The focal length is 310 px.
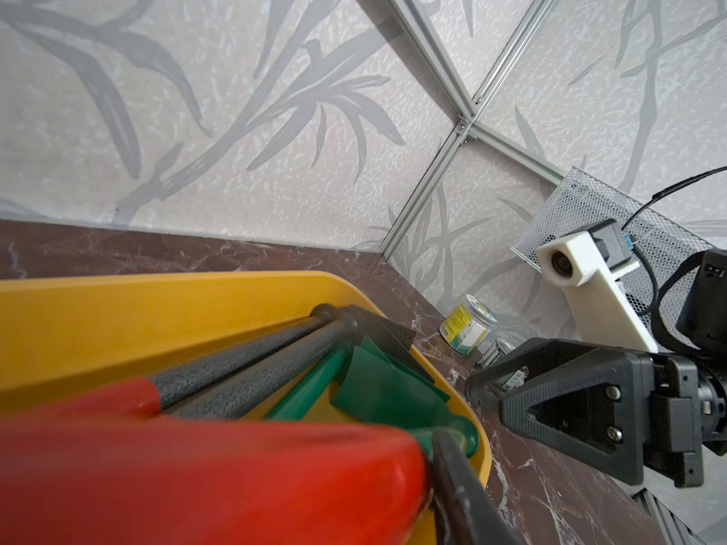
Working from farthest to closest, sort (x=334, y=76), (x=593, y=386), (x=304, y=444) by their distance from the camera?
(x=334, y=76) → (x=593, y=386) → (x=304, y=444)

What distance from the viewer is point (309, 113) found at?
0.466m

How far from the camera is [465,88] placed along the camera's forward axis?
2.046 feet

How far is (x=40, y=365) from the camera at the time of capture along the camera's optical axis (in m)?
0.187

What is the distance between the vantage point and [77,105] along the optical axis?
295 mm

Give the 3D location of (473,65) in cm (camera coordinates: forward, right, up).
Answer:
(65.5, 24.1, 42.2)

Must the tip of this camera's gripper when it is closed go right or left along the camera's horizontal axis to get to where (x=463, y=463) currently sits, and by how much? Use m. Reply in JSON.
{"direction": "right", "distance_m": 0.020}

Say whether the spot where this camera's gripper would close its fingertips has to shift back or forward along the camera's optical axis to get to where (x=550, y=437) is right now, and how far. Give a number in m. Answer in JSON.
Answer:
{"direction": "forward", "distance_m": 0.073}

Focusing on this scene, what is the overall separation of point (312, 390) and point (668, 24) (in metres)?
0.875

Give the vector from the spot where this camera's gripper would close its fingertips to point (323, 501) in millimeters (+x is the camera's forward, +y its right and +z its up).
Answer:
(-24, -13, 0)

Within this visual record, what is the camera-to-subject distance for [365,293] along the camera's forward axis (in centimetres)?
56.6

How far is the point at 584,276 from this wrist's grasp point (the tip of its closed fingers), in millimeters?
181

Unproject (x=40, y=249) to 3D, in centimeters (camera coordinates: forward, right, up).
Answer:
(27.1, -27.5, 1.9)

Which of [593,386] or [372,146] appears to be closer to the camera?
[593,386]

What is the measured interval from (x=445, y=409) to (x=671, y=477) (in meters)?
0.163

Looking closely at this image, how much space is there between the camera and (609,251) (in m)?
0.198

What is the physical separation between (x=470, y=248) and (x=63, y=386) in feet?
2.428

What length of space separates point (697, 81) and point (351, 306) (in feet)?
2.459

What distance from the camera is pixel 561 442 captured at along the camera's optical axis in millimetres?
167

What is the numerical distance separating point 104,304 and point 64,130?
0.696ft

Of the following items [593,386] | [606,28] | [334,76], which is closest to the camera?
[593,386]

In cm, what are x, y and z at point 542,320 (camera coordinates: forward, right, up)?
(67.8, 40.7, -10.1)

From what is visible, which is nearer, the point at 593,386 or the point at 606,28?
the point at 593,386

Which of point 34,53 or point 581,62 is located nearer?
point 34,53

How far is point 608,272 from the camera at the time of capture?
0.195 metres

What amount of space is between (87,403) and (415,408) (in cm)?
24.6

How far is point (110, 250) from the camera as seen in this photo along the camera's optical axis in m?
0.312
